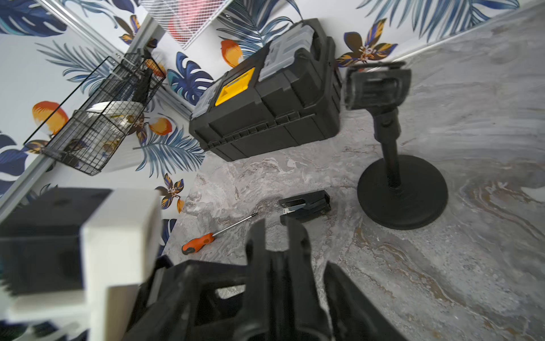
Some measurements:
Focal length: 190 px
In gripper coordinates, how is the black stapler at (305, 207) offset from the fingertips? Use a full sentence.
Using the gripper's own axes, the move from the fingertips to the black stapler at (305, 207) is 7.7 cm to the right, 14.0 cm down and 23.4 cm forward.
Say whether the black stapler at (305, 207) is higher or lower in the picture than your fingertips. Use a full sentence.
In the picture, the black stapler at (305, 207) appears higher than the fingertips.
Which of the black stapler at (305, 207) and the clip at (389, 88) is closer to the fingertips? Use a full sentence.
The jaws are nearer to one of the clip at (389, 88) and the black stapler at (305, 207), namely the clip.
